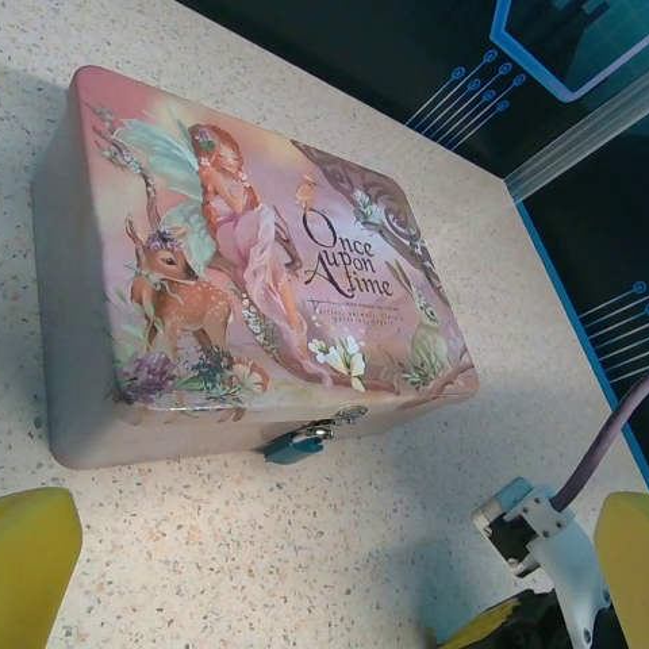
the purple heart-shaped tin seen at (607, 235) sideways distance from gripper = Not visible
pixel of the pink fairy-tale tin = (234, 257)
